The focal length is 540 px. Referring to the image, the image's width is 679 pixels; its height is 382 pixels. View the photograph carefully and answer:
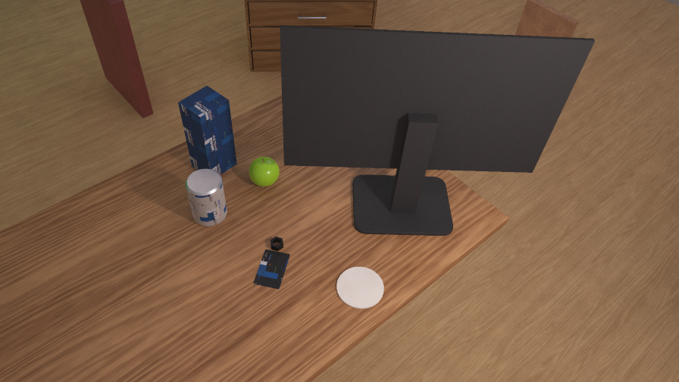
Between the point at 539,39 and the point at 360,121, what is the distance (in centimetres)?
34.6

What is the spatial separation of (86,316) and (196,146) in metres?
0.411

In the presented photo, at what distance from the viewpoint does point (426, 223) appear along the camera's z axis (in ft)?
3.931

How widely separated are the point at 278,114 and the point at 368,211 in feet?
1.293

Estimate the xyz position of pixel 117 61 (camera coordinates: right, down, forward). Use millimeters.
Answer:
(-910, -534, 2232)

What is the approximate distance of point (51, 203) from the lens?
80.22 inches

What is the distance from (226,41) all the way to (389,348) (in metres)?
1.800

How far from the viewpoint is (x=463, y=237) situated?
3.910 ft

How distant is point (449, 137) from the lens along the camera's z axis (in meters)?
1.077

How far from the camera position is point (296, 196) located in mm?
1242

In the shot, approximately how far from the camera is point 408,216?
121.0 cm

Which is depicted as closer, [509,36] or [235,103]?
[509,36]

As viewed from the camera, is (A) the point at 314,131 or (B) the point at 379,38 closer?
(B) the point at 379,38

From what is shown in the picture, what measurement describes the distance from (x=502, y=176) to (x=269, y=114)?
1.212 meters

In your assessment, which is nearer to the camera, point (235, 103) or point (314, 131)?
point (314, 131)

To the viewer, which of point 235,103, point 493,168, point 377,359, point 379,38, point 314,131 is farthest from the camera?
point 235,103

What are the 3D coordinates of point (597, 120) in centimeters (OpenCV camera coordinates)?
(120.2, -33.0, 253.2)

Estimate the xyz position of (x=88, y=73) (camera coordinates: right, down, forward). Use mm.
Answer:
(-1177, -548, 2546)

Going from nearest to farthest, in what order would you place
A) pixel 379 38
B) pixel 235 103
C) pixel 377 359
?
pixel 379 38
pixel 377 359
pixel 235 103

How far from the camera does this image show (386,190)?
125.6 centimetres

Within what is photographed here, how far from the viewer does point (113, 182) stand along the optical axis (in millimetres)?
1240

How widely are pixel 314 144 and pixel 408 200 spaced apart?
249 mm

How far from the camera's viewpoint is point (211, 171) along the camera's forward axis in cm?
113.0
